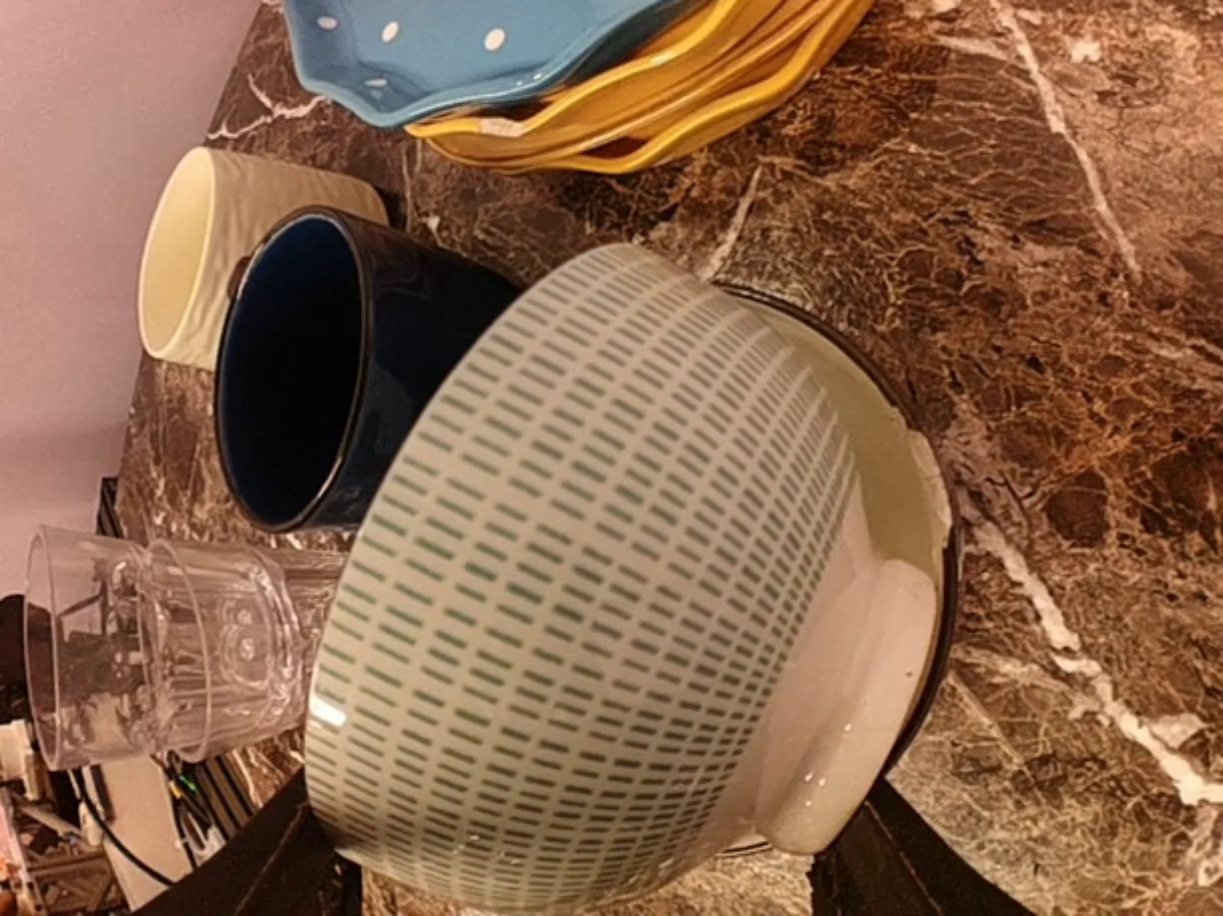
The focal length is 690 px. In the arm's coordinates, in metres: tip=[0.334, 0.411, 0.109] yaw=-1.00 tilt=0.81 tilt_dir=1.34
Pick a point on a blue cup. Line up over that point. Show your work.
Blue cup: pixel (370, 338)
Going straight down, the gripper lands at: (588, 785)
Error right in the picture ≈ -0.065 m
Error up in the picture ≈ 0.078 m
Picture right, in the arm's axes = (cos(yaw), sin(yaw)) = (cos(-1.00), sin(-1.00)) = (0.540, -0.841)
Picture up, in the arm's axes = (-sin(yaw), cos(yaw)) = (0.841, 0.540)
Move = error right × picture right + error up × picture up = -0.065 × (0.540, -0.841) + 0.078 × (0.841, 0.540) = (0.030, 0.097) m
Target = tip + move = (0.334, 0.411) + (0.030, 0.097) = (0.364, 0.508) m
Length of the move = √(0.030² + 0.097²) = 0.102 m
Lined up before moving (within 0.02 m)? 0.102 ≥ 0.02, so no
